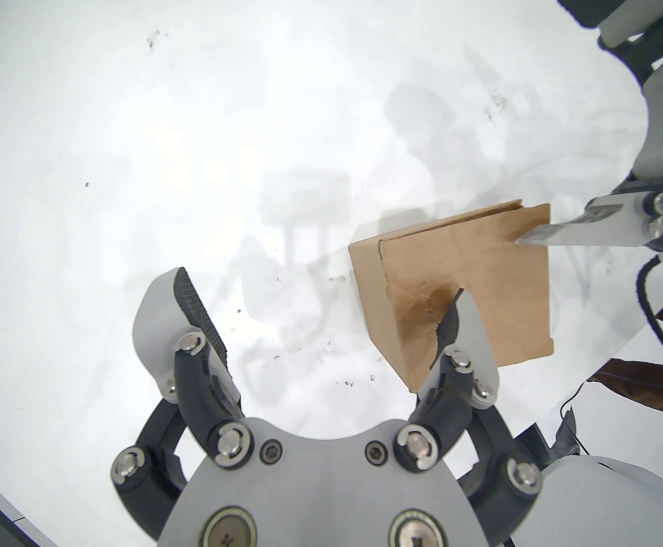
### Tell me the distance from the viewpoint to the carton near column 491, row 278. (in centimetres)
11.7

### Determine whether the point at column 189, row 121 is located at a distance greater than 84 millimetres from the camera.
yep

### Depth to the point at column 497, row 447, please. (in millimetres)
72

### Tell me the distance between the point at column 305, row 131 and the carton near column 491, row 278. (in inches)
6.1

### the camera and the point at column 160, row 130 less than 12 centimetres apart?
nope

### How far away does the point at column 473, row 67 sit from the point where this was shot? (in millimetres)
185

